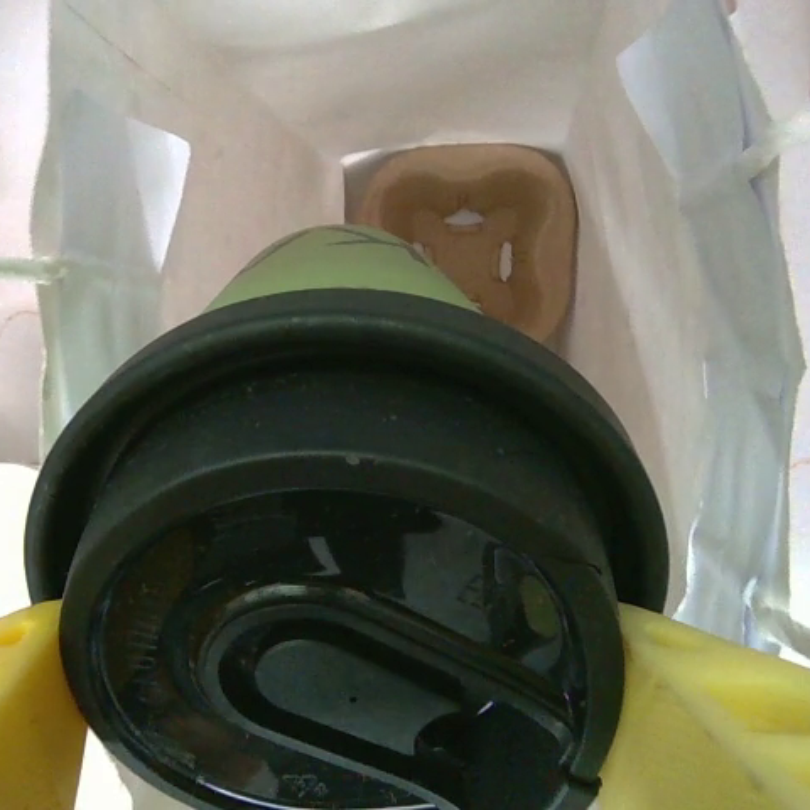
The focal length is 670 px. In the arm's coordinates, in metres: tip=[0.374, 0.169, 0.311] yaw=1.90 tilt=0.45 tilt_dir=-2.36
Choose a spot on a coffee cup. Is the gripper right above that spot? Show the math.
Coffee cup: at (350, 557)
Going straight down, the gripper lands at: (338, 642)
Gap right in the image ~ 0.006 m
Gap up in the image ~ 0.019 m
Image right, in the arm's axes = (cos(yaw), sin(yaw)) = (cos(1.90), sin(1.90)) = (-0.323, 0.946)
Image up, in the arm's axes = (-sin(yaw), cos(yaw)) = (-0.946, -0.323)
Move = gap right * image right + gap up * image up = 0.006 * (-0.323, 0.946) + 0.019 * (-0.946, -0.323) = (-0.020, 0.000) m
Target = tip + move = (0.374, 0.169) + (-0.020, 0.000) = (0.354, 0.169) m
Distance to move = sqrt((-0.020)**2 + 0.000**2) = 0.02000 m
Lined up (within 0.02 m)? 0.02000 >= 0.02, so no
